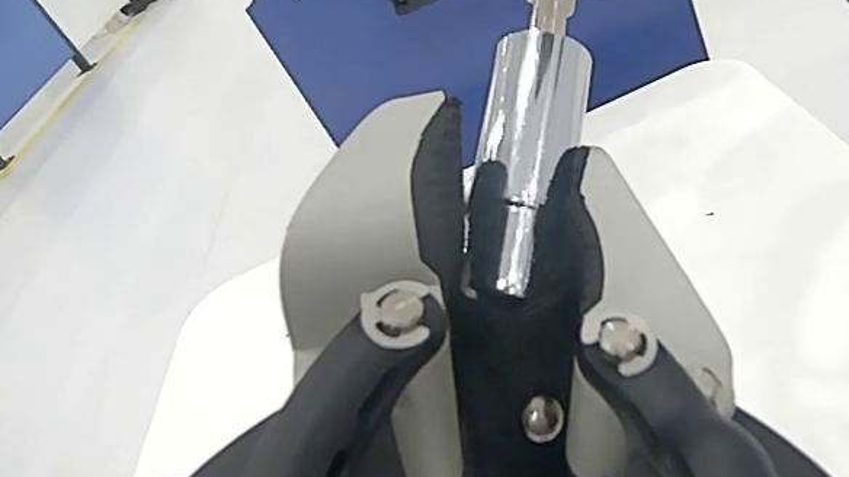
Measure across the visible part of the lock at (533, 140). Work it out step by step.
Physical size ≈ 1.6 cm
Opposite edges: (481, 130), (568, 148)
Apparent size = √((568 − 481)² + (148 − 130)²) = 89 px
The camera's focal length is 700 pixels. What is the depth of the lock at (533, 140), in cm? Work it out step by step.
Distance from the camera = focal length × physical size / apparent size = 700 × 1.6 / 89 = 12.6 cm
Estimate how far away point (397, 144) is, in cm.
11.7
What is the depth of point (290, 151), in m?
2.403
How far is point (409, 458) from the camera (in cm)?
9.0
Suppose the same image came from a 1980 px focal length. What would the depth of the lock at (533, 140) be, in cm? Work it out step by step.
Distance from the camera = focal length × physical size / apparent size = 1980 × 1.6 / 89 = 35.6 cm
